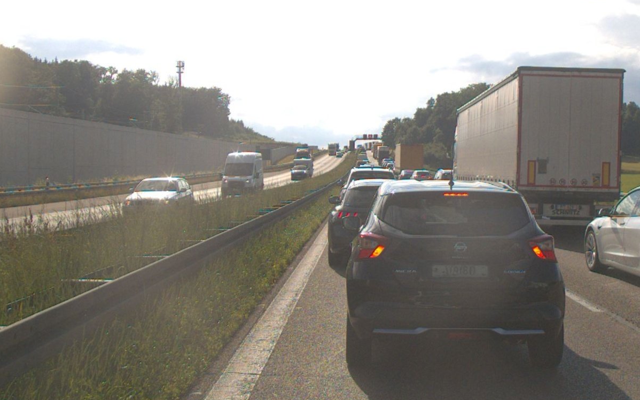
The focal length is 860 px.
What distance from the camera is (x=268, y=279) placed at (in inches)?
481

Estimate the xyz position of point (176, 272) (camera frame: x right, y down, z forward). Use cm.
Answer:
(-139, 67, 856)

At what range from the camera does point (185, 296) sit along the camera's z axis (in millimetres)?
7852

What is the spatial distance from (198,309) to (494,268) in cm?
276

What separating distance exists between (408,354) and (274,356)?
4.16ft

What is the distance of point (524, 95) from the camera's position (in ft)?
67.7

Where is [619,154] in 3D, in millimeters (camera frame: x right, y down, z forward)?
(7285, -1064, 20514)

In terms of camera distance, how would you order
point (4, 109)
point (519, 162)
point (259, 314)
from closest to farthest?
point (259, 314)
point (519, 162)
point (4, 109)

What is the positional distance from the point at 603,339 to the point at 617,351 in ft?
2.03

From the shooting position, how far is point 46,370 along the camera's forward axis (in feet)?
16.9

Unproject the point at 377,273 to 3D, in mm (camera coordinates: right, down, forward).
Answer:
(441, 532, 6596)

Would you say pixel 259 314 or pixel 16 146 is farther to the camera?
pixel 16 146

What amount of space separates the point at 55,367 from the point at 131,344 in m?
0.81

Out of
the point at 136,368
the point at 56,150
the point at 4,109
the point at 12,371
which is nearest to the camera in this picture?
the point at 12,371

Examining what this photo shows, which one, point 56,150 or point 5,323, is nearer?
point 5,323

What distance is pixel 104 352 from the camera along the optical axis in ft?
19.6

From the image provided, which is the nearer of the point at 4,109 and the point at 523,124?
the point at 523,124

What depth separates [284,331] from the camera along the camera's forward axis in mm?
8483

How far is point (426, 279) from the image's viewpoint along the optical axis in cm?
639

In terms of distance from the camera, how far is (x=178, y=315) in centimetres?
681

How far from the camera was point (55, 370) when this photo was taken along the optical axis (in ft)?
17.4

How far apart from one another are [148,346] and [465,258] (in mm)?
2344

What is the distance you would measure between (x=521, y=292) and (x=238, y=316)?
3333 mm
